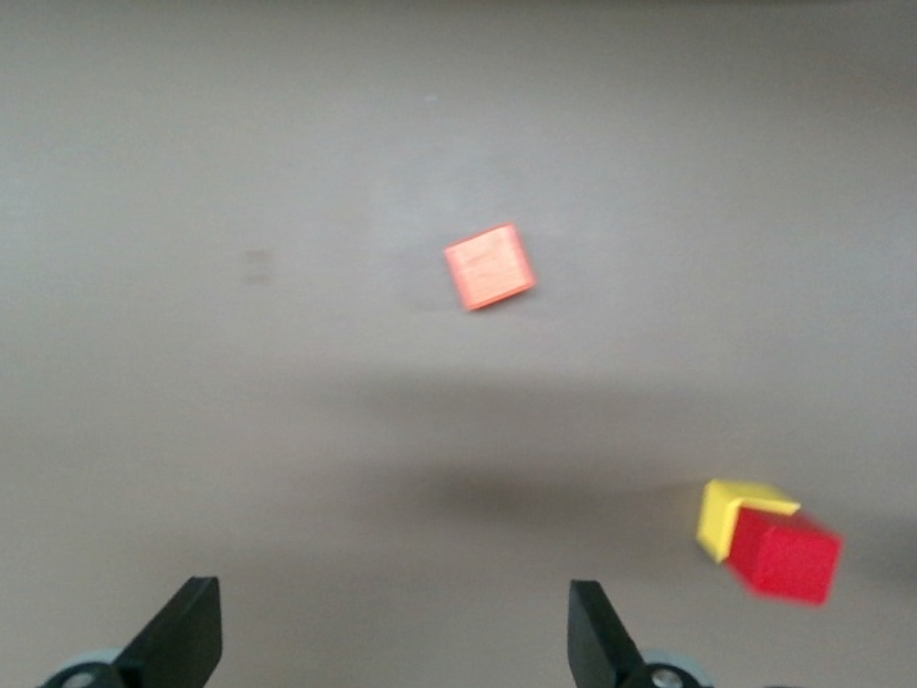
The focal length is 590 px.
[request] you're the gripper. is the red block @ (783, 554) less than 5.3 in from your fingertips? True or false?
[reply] false
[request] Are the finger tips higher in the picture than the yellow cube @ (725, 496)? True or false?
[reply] false
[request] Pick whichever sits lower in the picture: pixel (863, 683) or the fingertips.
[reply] pixel (863, 683)
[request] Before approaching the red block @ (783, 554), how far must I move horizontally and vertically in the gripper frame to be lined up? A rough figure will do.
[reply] right 24 cm, down 8 cm
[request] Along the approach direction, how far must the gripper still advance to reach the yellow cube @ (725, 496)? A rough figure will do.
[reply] around 29 cm
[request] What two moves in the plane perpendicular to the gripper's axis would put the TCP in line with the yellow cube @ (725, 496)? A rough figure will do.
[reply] right 23 cm, down 6 cm
